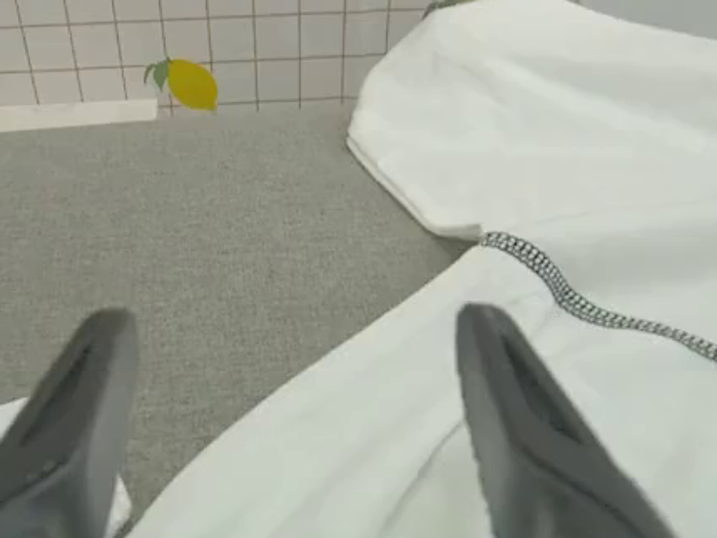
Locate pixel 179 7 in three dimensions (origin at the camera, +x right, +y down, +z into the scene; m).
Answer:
(-0.192, -0.281, 0.856)

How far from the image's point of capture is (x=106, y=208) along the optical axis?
1.081ft

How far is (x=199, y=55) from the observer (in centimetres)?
89.3

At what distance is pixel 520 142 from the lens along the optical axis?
0.382 metres

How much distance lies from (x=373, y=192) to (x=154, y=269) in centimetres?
10.2

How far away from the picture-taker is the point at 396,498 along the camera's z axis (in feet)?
0.695

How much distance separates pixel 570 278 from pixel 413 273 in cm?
5.4

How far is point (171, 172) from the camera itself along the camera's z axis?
14.12 inches

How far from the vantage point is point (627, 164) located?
1.215 feet

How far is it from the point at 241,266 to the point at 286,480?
0.104m

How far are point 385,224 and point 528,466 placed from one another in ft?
0.798

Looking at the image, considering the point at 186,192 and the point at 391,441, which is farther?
the point at 186,192

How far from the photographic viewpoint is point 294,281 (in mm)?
289

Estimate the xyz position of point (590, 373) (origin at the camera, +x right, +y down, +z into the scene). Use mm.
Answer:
(70, 32, 259)

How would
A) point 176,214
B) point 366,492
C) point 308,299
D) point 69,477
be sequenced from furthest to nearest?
point 176,214 > point 308,299 > point 366,492 > point 69,477

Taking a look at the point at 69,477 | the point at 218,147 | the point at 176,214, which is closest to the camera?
the point at 69,477

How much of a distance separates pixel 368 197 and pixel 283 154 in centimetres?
5.7

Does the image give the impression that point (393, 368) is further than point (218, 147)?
No

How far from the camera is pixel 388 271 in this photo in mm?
297

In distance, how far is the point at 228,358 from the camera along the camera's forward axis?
25.7 cm

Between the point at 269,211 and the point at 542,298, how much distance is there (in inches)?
4.47

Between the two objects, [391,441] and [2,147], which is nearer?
[391,441]

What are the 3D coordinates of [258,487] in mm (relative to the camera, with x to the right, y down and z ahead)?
(-27, 57, 212)
